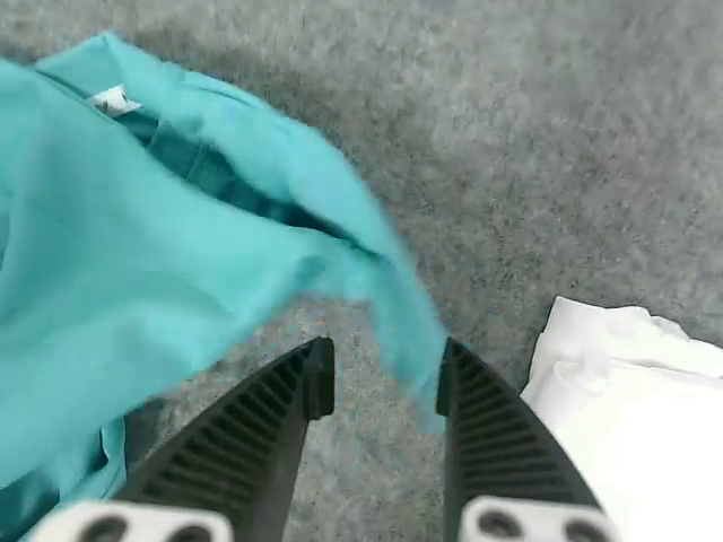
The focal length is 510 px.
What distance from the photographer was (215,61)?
0.211 meters

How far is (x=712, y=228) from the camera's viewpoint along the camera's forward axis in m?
0.247

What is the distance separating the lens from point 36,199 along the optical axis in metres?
0.173

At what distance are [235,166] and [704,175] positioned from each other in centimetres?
21.6

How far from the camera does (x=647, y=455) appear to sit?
24.8 centimetres

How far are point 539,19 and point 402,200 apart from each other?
0.098 metres

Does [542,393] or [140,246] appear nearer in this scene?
[140,246]

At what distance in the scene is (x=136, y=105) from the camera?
18.4 centimetres

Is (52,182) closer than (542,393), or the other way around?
(52,182)

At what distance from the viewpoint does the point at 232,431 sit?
9.7 cm

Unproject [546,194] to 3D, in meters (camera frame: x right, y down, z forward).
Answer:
(0.087, -0.032, 0.234)

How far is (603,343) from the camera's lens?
0.236 m

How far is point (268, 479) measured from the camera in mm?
89

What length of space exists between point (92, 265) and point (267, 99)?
9.5 cm

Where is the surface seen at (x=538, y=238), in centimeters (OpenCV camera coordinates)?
(8.4, -1.2, 23.6)

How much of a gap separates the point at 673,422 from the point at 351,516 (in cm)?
16.0

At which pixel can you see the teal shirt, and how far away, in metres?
(136, 260), 0.181 metres
